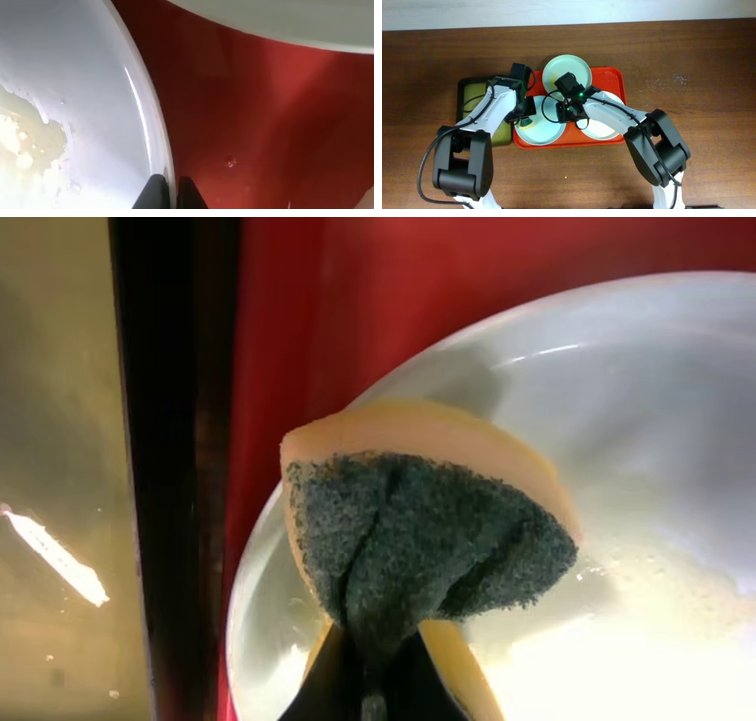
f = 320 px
### i need the depth for the spot at pixel (x=44, y=99)
10.4 cm

### What's the distance between the spot at pixel (x=129, y=182) and the spot at pixel (x=255, y=163)?
4.1 cm

### How far into the scene is the spot at pixel (x=281, y=110), counting from the camera?
9.3 cm

### Has the spot at pixel (x=174, y=171) got more than 20 cm of space between it and the camera?
nope

### how far between the spot at pixel (x=281, y=110) and the spot at pixel (x=85, y=18)
6.3 cm

